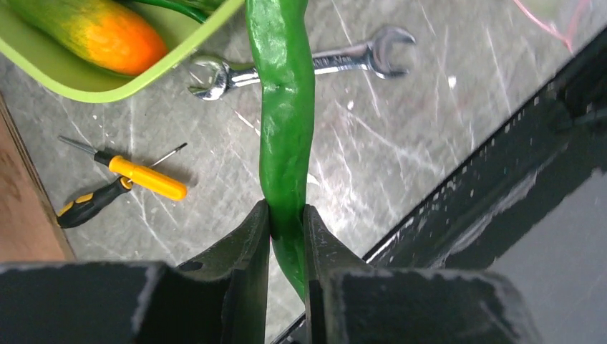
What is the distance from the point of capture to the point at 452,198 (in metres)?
0.347

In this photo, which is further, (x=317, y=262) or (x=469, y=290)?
(x=317, y=262)

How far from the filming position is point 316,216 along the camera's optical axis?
12.3 centimetres

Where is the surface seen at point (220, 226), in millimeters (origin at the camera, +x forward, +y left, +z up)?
(351, 94, -59)

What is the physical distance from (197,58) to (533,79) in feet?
1.122

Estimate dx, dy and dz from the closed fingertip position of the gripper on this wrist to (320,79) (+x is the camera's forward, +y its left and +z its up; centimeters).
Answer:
(16.1, -2.4, 11.3)

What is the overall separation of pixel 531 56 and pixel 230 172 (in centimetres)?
33.3

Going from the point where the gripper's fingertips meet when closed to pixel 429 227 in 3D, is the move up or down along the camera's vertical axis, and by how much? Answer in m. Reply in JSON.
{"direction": "down", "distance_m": 0.044}

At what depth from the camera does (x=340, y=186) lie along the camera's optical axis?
0.342 meters

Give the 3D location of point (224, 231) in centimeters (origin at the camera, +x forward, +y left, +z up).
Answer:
(35.2, 8.9, -6.5)

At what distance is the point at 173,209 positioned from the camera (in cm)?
34.4

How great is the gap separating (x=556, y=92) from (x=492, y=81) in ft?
0.228

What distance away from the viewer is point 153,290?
0.034 m

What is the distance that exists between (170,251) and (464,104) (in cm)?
36.3

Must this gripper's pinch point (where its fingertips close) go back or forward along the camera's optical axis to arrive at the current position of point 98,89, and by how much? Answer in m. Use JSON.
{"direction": "forward", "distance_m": 0.092}

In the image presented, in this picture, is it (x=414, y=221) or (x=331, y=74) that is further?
(x=414, y=221)

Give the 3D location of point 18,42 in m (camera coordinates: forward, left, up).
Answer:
(0.231, 0.215, 0.099)

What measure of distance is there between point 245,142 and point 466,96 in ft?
0.773

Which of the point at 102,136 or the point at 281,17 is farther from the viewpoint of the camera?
the point at 102,136

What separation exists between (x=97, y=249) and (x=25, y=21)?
0.235 m

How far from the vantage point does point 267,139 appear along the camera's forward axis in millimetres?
124

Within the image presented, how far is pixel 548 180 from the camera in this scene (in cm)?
34.2

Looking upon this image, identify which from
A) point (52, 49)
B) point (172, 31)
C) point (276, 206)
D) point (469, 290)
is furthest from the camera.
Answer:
point (172, 31)

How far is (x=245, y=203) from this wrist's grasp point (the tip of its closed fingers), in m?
0.204

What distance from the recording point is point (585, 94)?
0.314m

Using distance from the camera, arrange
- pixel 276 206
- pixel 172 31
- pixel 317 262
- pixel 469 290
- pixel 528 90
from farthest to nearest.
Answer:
pixel 528 90, pixel 172 31, pixel 276 206, pixel 317 262, pixel 469 290

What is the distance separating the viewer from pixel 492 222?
0.353m
